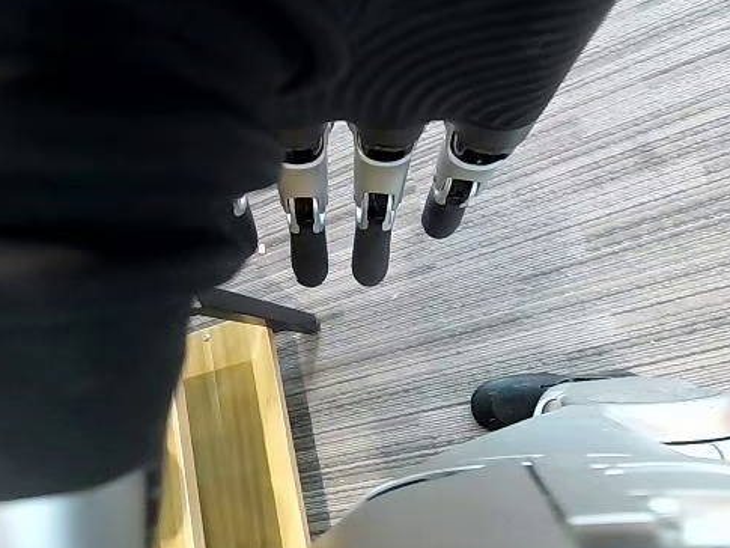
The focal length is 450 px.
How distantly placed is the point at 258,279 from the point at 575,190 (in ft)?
1.38

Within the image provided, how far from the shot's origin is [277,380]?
0.52 metres

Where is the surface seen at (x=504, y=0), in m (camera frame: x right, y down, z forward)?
(0.016, -0.032, 0.056)

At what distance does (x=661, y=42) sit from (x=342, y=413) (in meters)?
0.56

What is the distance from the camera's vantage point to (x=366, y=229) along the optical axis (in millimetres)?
169

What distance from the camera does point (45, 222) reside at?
3.7cm

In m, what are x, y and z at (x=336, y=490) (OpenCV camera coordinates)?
(-0.036, 0.272, 0.560)

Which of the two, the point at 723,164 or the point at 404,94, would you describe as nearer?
the point at 404,94

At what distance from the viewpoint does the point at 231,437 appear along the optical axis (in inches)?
20.20

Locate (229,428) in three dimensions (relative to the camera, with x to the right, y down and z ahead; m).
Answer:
(-0.158, 0.180, 0.516)

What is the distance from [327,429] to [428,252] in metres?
0.26

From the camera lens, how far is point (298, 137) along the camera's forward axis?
99 mm

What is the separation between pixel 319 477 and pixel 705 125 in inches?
23.23

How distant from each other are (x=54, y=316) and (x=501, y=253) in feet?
1.77

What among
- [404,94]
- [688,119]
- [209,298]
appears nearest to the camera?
[404,94]

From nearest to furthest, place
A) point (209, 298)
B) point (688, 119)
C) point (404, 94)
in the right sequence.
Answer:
1. point (404, 94)
2. point (209, 298)
3. point (688, 119)

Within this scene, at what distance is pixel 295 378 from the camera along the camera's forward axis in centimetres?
60.1

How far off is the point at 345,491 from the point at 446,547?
0.52m

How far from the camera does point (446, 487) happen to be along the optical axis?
109mm

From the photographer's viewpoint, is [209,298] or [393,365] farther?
[393,365]

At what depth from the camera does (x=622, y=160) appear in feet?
1.69

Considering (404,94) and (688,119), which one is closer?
(404,94)

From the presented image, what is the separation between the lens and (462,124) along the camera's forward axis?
94mm
